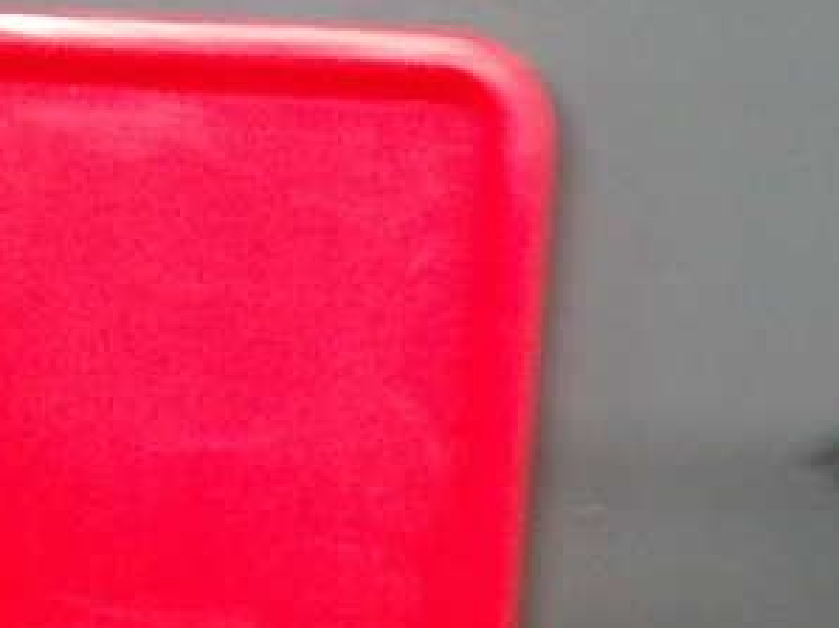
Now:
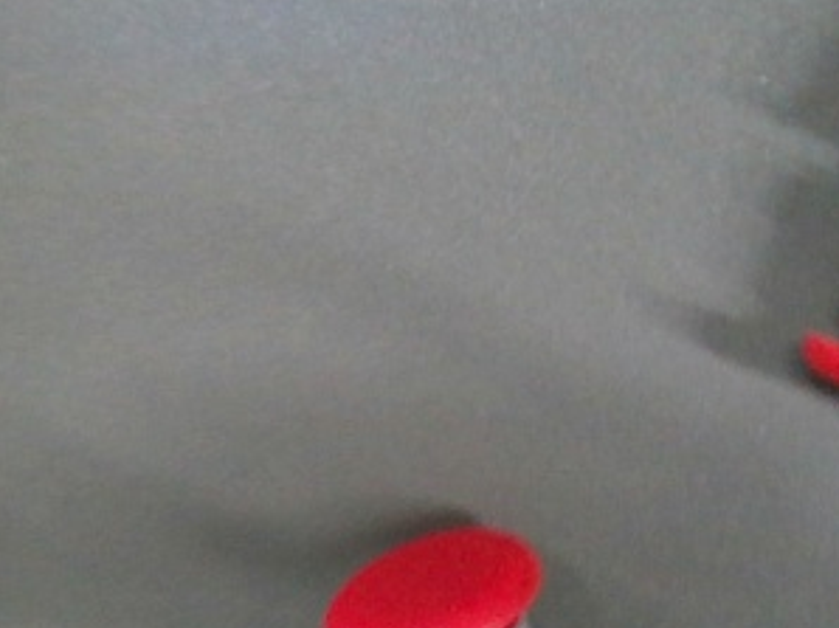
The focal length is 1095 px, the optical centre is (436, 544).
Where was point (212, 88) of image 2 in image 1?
[749, 275]
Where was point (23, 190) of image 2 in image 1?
[682, 340]
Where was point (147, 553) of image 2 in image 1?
[763, 471]
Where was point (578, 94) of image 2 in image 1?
out of view
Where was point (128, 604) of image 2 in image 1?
[759, 497]
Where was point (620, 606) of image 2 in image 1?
out of view
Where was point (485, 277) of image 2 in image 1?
out of view
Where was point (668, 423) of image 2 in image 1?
out of view
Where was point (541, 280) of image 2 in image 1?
out of view
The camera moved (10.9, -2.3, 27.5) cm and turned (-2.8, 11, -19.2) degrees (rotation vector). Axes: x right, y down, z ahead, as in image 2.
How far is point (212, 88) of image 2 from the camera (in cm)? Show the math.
Same point in image 1: (749, 275)
Lens distortion: small
With the camera's turn undone = (749, 275) rotated by (2.8, -11, 19.2) degrees = (613, 312)
Shift in x = 613 - 212 = 401 px
Pixels from centre = 613 - 436 = 177 px
Depth = (focal length * move right - pixels from centre * move ahead) / shift = (1095 * 10.9 - 177 * 27.5) / 401 = (11935.5 - 4867.5) / 401 = 7068 / 401 = 17.6 cm
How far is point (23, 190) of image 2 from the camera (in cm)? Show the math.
Same point in image 1: (682, 340)
Lens distortion: small
With the camera's turn undone = (682, 340) rotated by (2.8, -11, 19.2) degrees = (533, 348)
Shift in x = 533 - 23 = 510 px
Pixels from centre = 533 - 436 = 97 px
Depth = (focal length * move right - pixels from centre * move ahead) / shift = (1095 * 10.9 - 97 * 27.5) / 510 = (11935.5 - 2667.5) / 510 = 9268 / 510 = 18.2 cm
